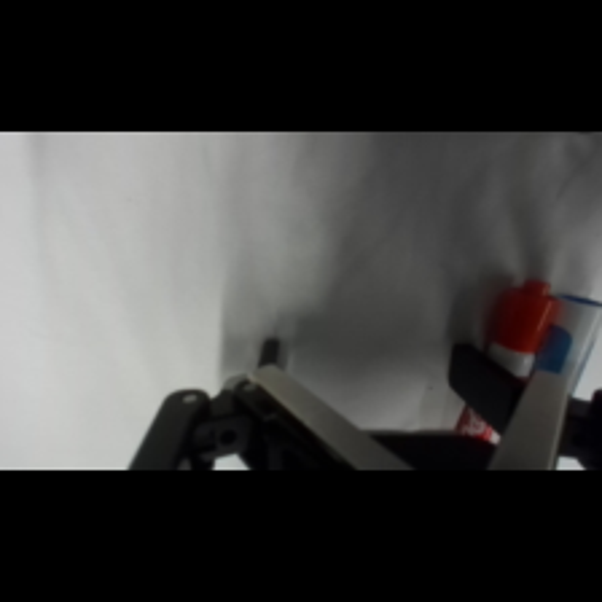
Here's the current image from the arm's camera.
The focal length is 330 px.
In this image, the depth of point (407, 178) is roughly five inches.
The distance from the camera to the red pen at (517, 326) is six inches.
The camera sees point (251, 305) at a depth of six inches.
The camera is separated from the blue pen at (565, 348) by five inches.
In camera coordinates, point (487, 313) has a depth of six inches.
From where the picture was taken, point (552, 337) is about six inches away.
